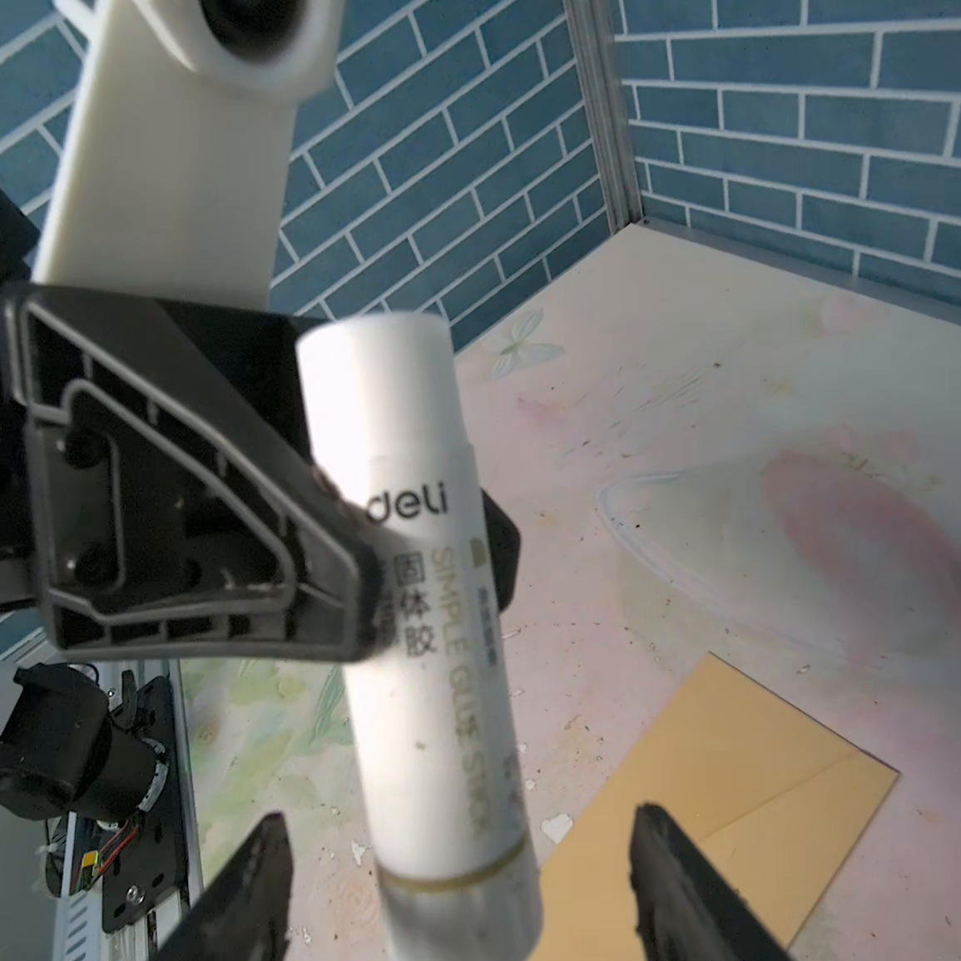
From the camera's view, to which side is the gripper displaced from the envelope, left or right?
left
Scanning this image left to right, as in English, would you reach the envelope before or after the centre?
after
